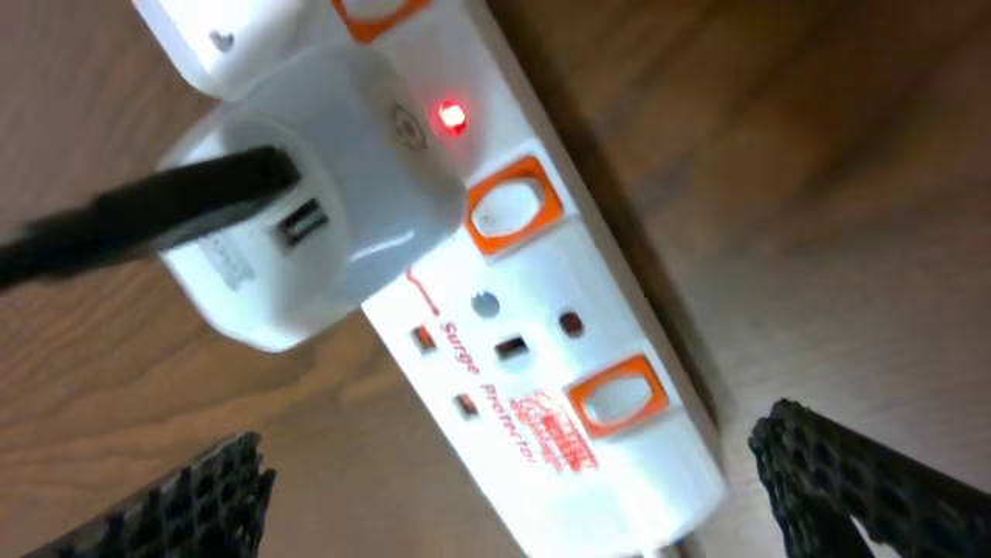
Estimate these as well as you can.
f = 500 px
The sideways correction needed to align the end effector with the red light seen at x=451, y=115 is 9 mm to the left.
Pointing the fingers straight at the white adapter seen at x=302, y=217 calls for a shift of 34 mm to the left and 43 mm up.
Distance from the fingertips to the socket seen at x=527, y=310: 42 mm.
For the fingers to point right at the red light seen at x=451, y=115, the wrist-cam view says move up.
